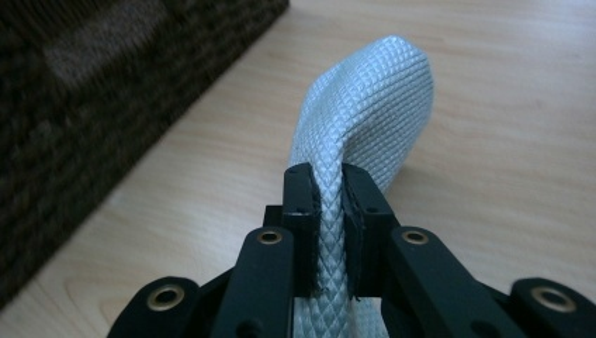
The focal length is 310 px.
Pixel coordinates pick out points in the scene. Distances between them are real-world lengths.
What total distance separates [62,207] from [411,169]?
8.24 inches

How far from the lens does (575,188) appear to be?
174mm

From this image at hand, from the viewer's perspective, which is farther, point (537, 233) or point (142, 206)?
point (142, 206)

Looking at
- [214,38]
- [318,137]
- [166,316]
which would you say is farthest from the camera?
[214,38]

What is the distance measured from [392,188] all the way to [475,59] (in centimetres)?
14.3

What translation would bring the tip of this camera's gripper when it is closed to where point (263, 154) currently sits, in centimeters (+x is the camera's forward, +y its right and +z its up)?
(9.9, -3.2, 1.7)

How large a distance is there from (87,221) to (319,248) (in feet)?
0.586

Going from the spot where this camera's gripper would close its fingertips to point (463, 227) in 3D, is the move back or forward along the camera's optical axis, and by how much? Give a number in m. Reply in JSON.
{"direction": "forward", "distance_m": 0.055}

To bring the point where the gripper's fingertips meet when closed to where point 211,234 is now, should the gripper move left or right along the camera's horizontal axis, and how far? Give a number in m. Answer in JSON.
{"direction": "left", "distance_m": 0.060}

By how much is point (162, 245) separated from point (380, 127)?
0.142 metres

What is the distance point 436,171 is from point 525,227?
0.054 m

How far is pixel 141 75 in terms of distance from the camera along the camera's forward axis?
19.1 cm

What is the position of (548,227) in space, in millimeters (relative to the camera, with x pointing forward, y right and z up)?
(163, 135, -32)

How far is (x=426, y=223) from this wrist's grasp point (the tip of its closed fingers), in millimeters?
90

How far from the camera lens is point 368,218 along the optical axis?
7.3 cm

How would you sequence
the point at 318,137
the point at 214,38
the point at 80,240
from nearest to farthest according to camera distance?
the point at 318,137 → the point at 80,240 → the point at 214,38

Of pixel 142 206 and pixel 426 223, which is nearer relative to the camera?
pixel 426 223

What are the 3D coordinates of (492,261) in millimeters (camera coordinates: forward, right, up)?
(156, 101, -48)

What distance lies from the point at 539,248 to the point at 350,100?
136 millimetres

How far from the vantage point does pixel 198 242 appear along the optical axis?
179 mm

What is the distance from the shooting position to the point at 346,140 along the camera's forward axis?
10.2cm

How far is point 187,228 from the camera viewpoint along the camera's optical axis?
18.4 cm

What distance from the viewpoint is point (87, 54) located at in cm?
15.7

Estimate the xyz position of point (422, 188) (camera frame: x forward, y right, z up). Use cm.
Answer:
(18.4, 7.5, -1.2)

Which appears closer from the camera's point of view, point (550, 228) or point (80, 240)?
point (550, 228)

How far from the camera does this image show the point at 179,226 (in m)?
0.186

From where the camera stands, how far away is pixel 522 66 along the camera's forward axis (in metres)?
0.233
